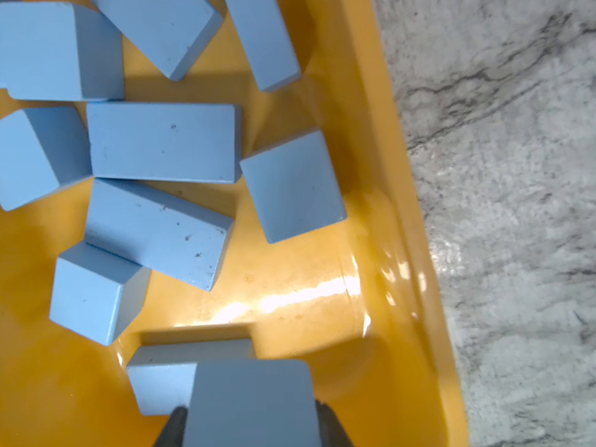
[request] As a shutter curtain closes across the frame starting from the right, which is hidden last, the blue cube at (290,176) or the light blue block at (151,141)?
[reply] The light blue block
[request] If the image is turned a quarter turn counterclockwise, does the blue cube at (290,176) end up higher or lower than the light blue block at (151,141)?
[reply] Higher
